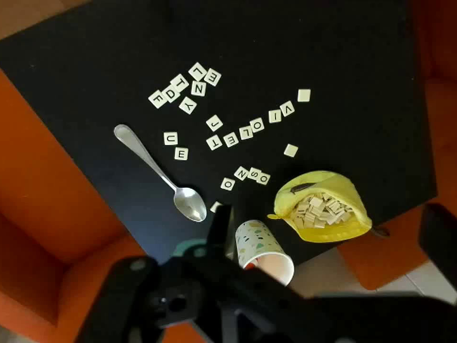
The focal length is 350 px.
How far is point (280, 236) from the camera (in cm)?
65.4
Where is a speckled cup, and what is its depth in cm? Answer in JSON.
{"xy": [257, 239], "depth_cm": 55.7}
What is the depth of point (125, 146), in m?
0.512
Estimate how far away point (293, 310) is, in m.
0.081
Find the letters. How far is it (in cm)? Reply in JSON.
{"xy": [231, 139], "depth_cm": 54.5}
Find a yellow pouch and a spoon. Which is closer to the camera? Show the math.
Yellow pouch: at (337, 234), depth ~ 63.0 cm
Spoon: at (159, 169), depth ~ 53.5 cm
Comparison: 53.5 < 63.0
Closer to the camera: spoon
